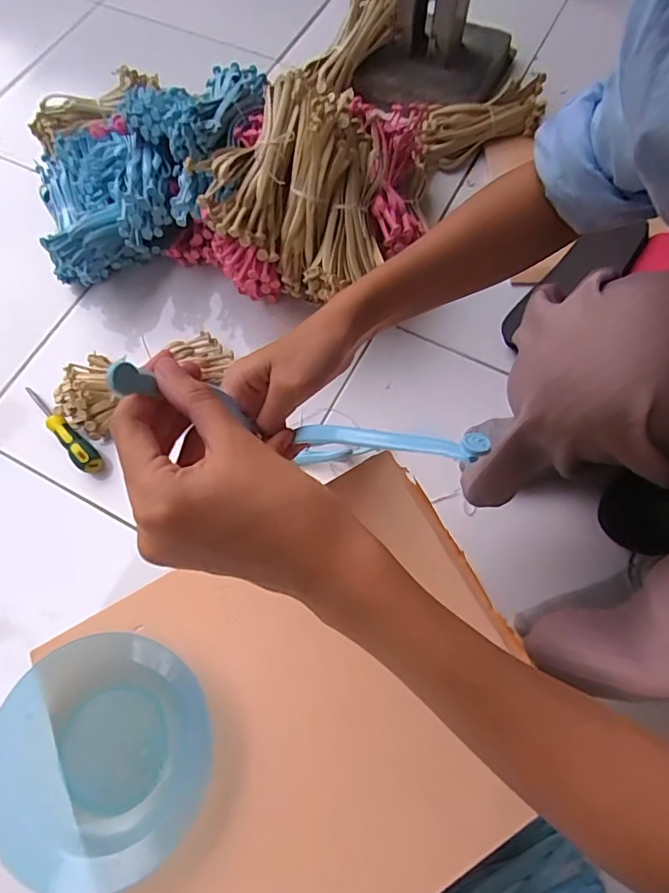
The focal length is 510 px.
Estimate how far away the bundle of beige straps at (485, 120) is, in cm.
76.8
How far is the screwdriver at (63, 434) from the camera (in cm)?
64.3
